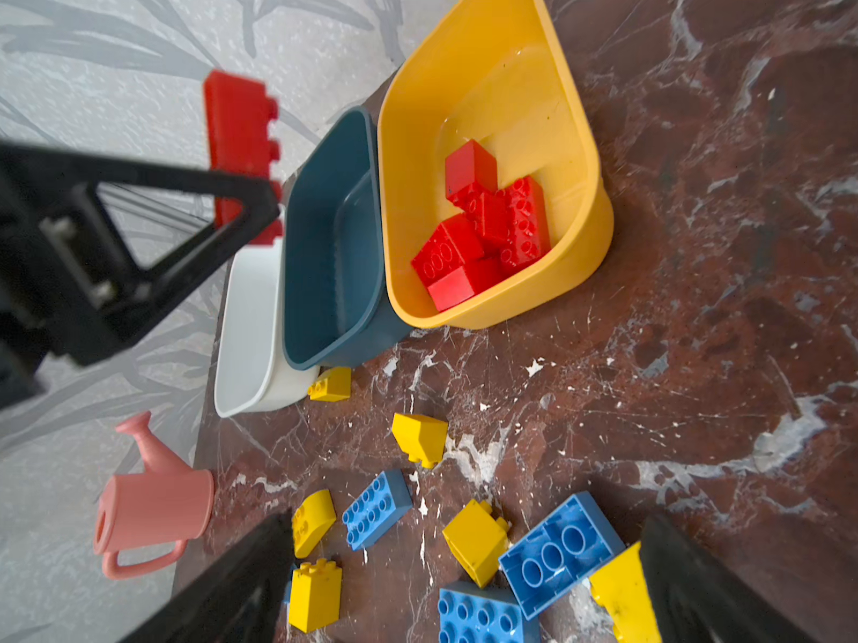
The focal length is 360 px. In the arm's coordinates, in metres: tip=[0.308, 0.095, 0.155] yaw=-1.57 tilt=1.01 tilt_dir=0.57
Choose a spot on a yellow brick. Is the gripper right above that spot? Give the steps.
Yellow brick: pixel (619, 581)
Spot straight below the gripper: (629, 489)
Offset right in the image ≈ 0.000 m
Offset up in the image ≈ -0.035 m
Image right, in the arm's axes = (cos(yaw), sin(yaw)) = (cos(-1.57), sin(-1.57)) = (0.001, -1.000)
Image up, in the arm's axes = (-sin(yaw), cos(yaw)) = (1.000, 0.001)
Move = offset right * image right + offset up * image up = 0.000 * (0.001, -1.000) + (-0.035) * (1.000, 0.001) = (-0.035, 0.000) m
Target = tip + move = (0.308, 0.095) + (-0.035, 0.000) = (0.273, 0.095) m
Distance to move = sqrt((-0.035)^2 + 0.000^2) = 0.035 m
Lined up (within 0.02 m)? 0.035 >= 0.02, so no
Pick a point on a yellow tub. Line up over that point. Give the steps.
Yellow tub: pixel (483, 83)
Spot straight below the gripper: (629, 489)
Offset right in the image ≈ -0.078 m
Offset up in the image ≈ 0.325 m
Image right, in the arm's axes = (cos(yaw), sin(yaw)) = (cos(-1.57), sin(-1.57)) = (0.001, -1.000)
Image up, in the arm's axes = (-sin(yaw), cos(yaw)) = (1.000, 0.001)
Move = offset right * image right + offset up * image up = -0.078 * (0.001, -1.000) + 0.325 * (1.000, 0.001) = (0.325, 0.078) m
Target = tip + move = (0.308, 0.095) + (0.325, 0.078) = (0.633, 0.173) m
Distance to move = sqrt(0.325^2 + 0.078^2) = 0.334 m
Lined up before the move (within 0.02 m)? 0.334 >= 0.02, so no
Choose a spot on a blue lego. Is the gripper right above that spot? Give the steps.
Blue lego: pixel (480, 614)
Spot straight below the gripper: (629, 489)
Offset right in the image ≈ -0.090 m
Offset up in the image ≈ -0.069 m
Image right, in the arm's axes = (cos(yaw), sin(yaw)) = (cos(-1.57), sin(-1.57)) = (0.001, -1.000)
Image up, in the arm's axes = (-sin(yaw), cos(yaw)) = (1.000, 0.001)
Move = offset right * image right + offset up * image up = -0.090 * (0.001, -1.000) + (-0.069) * (1.000, 0.001) = (-0.069, 0.090) m
Target = tip + move = (0.308, 0.095) + (-0.069, 0.090) = (0.239, 0.185) m
Distance to move = sqrt((-0.069)^2 + 0.090^2) = 0.113 m
Lined up (within 0.02 m)? 0.113 >= 0.02, so no
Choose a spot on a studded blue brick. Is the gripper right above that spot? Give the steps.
Studded blue brick: pixel (383, 503)
Spot straight below the gripper: (629, 489)
Offset right in the image ≈ -0.186 m
Offset up in the image ≈ -0.017 m
Image right, in the arm's axes = (cos(yaw), sin(yaw)) = (cos(-1.57), sin(-1.57)) = (0.001, -1.000)
Image up, in the arm's axes = (-sin(yaw), cos(yaw)) = (1.000, 0.001)
Move = offset right * image right + offset up * image up = -0.186 * (0.001, -1.000) + (-0.017) * (1.000, 0.001) = (-0.017, 0.186) m
Target = tip + move = (0.308, 0.095) + (-0.017, 0.186) = (0.291, 0.281) m
Distance to move = sqrt((-0.017)^2 + 0.186^2) = 0.187 m
Lined up (within 0.02 m)? 0.187 >= 0.02, so no
